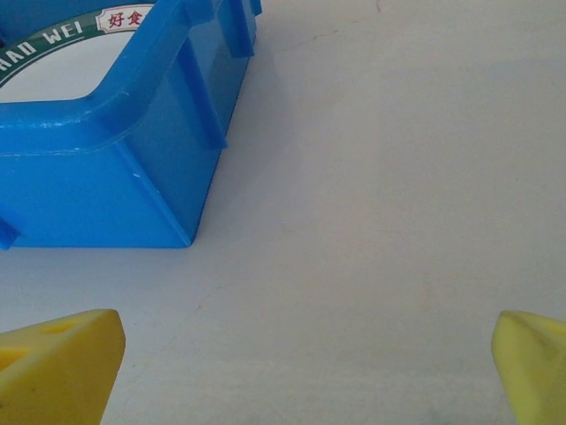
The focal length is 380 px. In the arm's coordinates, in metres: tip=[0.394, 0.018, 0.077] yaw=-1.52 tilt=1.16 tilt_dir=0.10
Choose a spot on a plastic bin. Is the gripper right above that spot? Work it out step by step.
Plastic bin: pixel (108, 168)
Spot straight below the gripper: (326, 389)
Offset right in the image ≈ -0.071 m
Offset up in the image ≈ 0.058 m
Image right, in the arm's axes = (cos(yaw), sin(yaw)) = (cos(-1.52), sin(-1.52)) = (0.051, -0.999)
Image up, in the arm's axes = (-sin(yaw), cos(yaw)) = (0.999, 0.051)
Move = offset right · image right + offset up · image up = -0.071 · (0.051, -0.999) + 0.058 · (0.999, 0.051) = (0.054, 0.074) m
Target = tip + move = (0.394, 0.018) + (0.054, 0.074) = (0.448, 0.092) m
Length of the move = √(0.054² + 0.074²) = 0.092 m
Lined up (within 0.02 m)? 0.092 ≥ 0.02, so no
